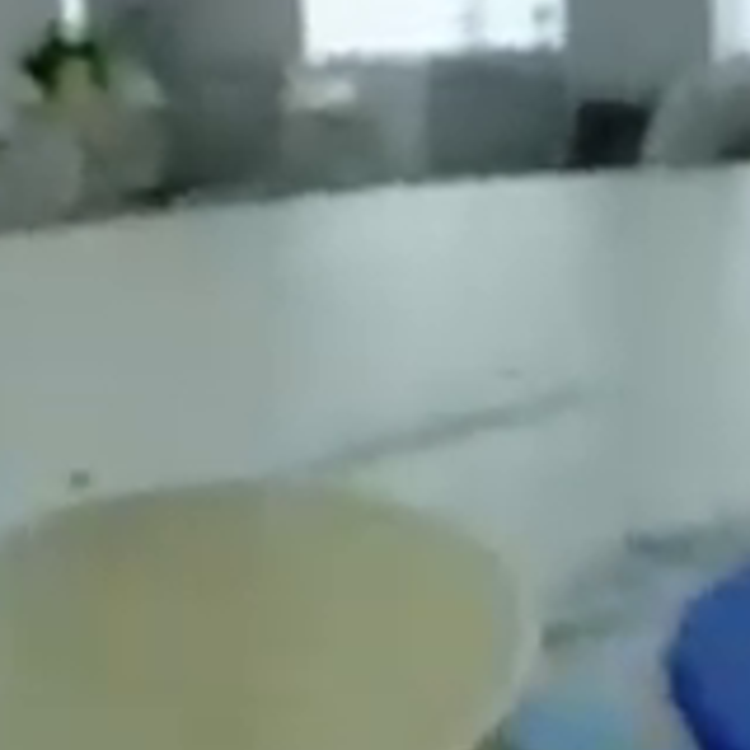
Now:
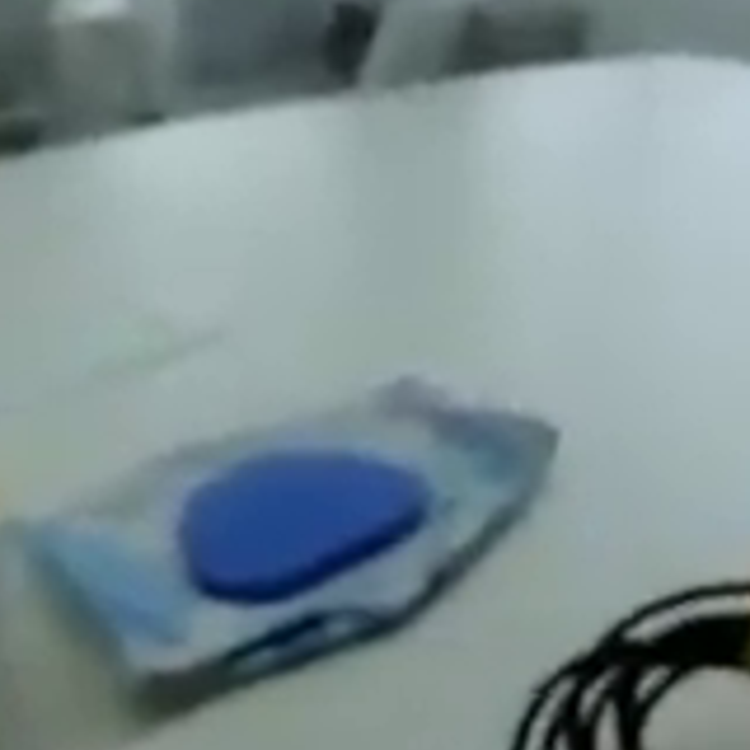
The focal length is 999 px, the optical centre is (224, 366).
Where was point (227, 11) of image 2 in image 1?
[464, 105]
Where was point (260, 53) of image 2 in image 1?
[501, 149]
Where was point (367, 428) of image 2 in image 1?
out of view
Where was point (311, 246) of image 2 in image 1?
[672, 302]
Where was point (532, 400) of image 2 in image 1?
out of view
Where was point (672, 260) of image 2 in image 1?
out of view
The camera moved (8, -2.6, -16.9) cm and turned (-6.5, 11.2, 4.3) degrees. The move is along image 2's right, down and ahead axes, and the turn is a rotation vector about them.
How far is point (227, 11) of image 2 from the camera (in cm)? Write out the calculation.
Same point in image 1: (464, 105)
Lens distortion: too large to triangulate
Estimated depth: about 247.9 cm
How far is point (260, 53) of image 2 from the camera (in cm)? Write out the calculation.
Same point in image 1: (501, 149)
Lens distortion: too large to triangulate
Estimated depth: about 254.6 cm
